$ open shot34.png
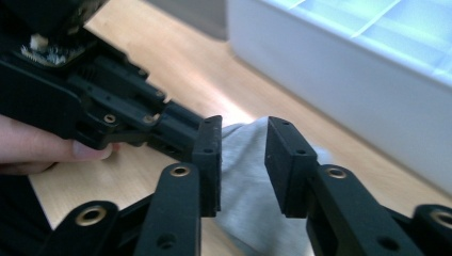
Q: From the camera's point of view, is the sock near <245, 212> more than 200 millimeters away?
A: no
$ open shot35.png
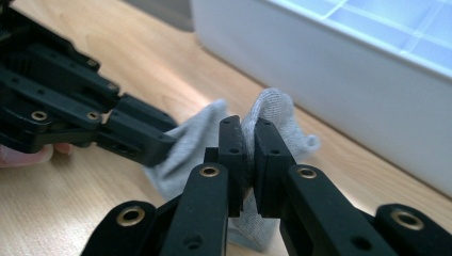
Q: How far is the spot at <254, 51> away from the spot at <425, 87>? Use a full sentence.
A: The estimated distance from the spot at <425, 87> to the spot at <254, 51> is 114 millimeters.
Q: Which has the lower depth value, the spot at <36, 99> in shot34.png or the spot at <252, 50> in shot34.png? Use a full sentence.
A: Weighing the spot at <36, 99> in shot34.png against the spot at <252, 50> in shot34.png for camera distance, the nearer is the spot at <36, 99> in shot34.png.
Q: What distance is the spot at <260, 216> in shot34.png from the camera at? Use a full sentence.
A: The spot at <260, 216> in shot34.png lies at roughly 147 millimeters from the camera.
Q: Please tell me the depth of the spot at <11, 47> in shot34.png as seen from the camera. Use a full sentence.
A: From where the picture was taken, the spot at <11, 47> in shot34.png is about 106 millimeters away.
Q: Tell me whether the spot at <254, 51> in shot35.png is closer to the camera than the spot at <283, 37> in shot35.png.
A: no
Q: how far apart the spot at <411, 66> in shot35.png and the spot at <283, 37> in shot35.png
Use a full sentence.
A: The distance from the spot at <411, 66> in shot35.png to the spot at <283, 37> in shot35.png is 77 millimeters.
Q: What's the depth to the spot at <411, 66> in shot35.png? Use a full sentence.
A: In camera coordinates, the spot at <411, 66> in shot35.png has a depth of 117 millimeters.
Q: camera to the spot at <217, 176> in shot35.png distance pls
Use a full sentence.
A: The camera is separated from the spot at <217, 176> in shot35.png by 66 millimeters.
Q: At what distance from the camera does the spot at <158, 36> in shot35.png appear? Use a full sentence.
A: Looking through the camera, the spot at <158, 36> in shot35.png is about 251 millimeters away.
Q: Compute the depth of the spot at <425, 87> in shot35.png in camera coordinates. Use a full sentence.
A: Seen from the camera, the spot at <425, 87> in shot35.png lies at a depth of 119 millimeters.
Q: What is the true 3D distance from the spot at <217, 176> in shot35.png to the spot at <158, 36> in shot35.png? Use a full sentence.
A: The segment joining the spot at <217, 176> in shot35.png and the spot at <158, 36> in shot35.png has a length of 228 millimeters.
